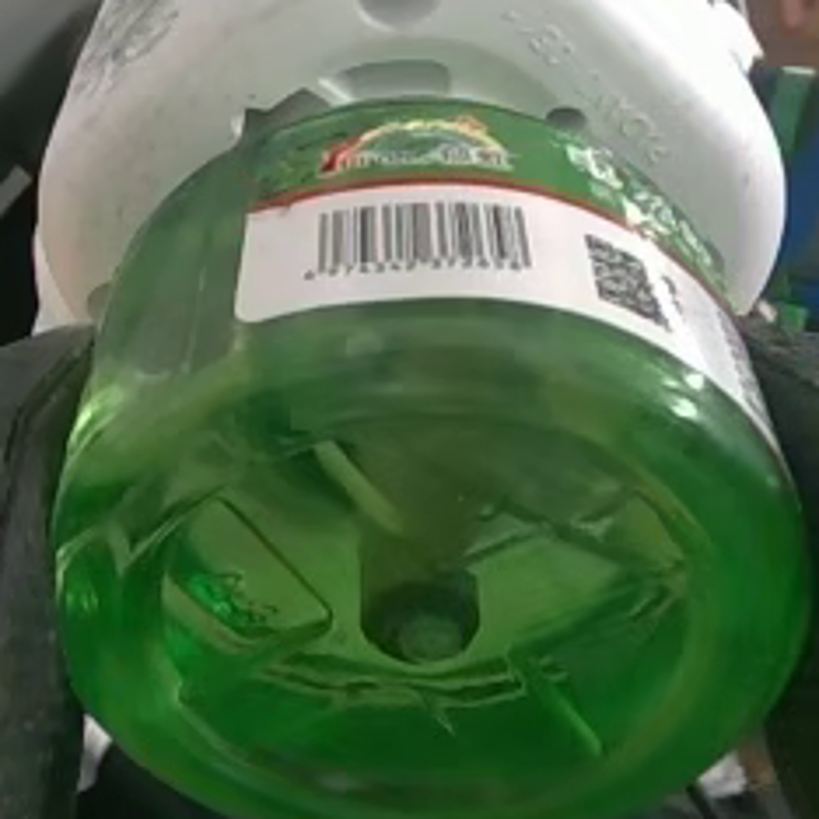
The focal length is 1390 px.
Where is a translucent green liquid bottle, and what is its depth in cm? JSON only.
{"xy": [435, 533], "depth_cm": 7.8}
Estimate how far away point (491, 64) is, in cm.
10.5
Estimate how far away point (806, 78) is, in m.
0.34
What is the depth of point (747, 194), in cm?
11.0
